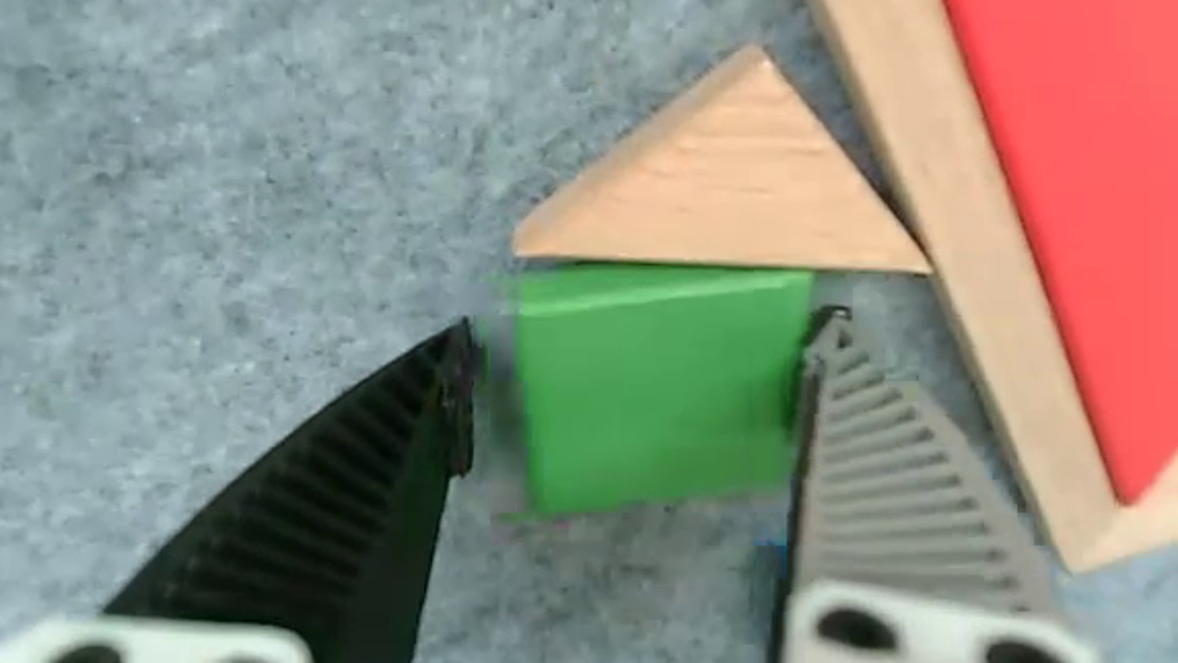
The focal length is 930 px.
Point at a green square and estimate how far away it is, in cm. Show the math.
Position in the image: (657, 369)
Edges: (520, 391), (794, 382)
Span in pixels = sqrt((794 - 520)^2 + (391 - 382)^2) = 274 px
Physical span: about 3.3 cm
Distance = focal length * physical span / span in pixels = 930 * 3.3 / 274 = 11.2 cm
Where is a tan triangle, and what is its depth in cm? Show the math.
Position in the image: (732, 176)
Edges: (720, 265), (728, 61)
Span in pixels = sqrt((728 - 720)^2 + (265 - 61)^2) = 204 px
Physical span: about 2.3 cm
Distance = focal length * physical span / span in pixels = 930 * 2.3 / 204 = 10.5 cm
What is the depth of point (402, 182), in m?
0.110
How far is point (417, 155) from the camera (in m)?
0.108
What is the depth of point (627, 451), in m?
0.118
